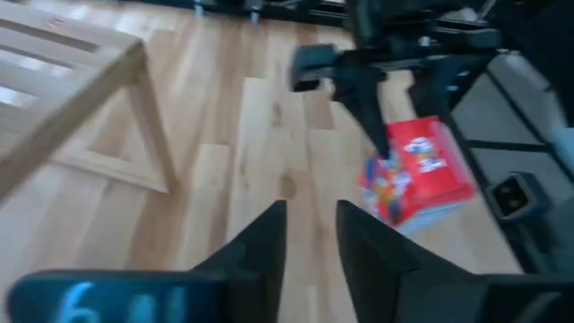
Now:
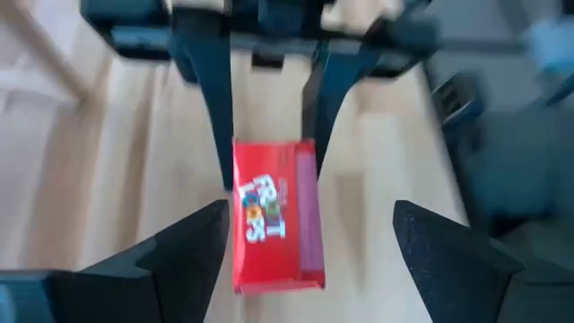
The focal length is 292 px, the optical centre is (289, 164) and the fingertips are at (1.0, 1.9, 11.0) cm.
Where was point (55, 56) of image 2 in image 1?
[166, 150]
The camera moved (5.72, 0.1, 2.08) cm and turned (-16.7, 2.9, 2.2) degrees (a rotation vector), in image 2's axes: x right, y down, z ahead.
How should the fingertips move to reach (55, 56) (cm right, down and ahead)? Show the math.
Match in image 1: (166, 150)
Lens distortion: small
Corrected for the turn = (166, 150) rotated by (16.7, -2.9, -2.2) degrees = (138, 65)
Disparity in x = 138 - 55 = 83 px
Pixels from centre = 138 - 289 = -151 px
Depth = (focal length * move right - pixels from centre * move ahead) / disparity = (292 * 5.72 - (-151) * 2.08) / 83 = (1670.24 - (-314.08)) / 83 = 1984.32 / 83 = 23.9 cm
Right of the camera ≈ -19.5 cm
Down from the camera ≈ -8.9 cm
Offset = (right, down, depth) - fingertips = (-19.5, -8.9, 23.9) - (1.0, 1.9, 11.0) = (-20.5, -10.8, 12.9) cm
Would the fingertips close on that exact spot? no
